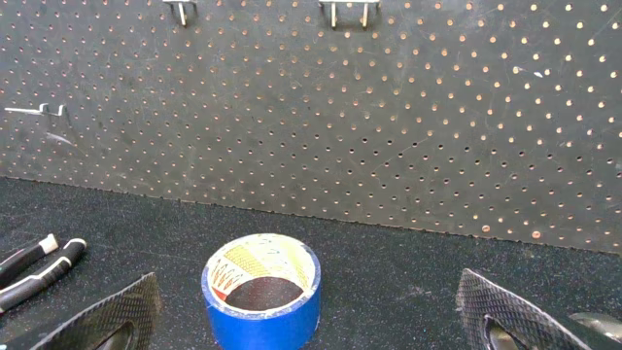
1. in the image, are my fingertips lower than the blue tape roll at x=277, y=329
no
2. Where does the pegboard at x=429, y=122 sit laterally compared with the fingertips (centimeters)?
right: 11.5
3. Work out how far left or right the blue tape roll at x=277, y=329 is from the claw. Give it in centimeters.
left: 2.4
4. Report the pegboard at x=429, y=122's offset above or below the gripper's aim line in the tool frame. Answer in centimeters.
down: 2.7
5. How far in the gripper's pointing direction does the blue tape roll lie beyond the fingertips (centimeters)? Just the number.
7.3
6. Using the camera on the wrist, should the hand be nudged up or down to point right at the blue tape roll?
down
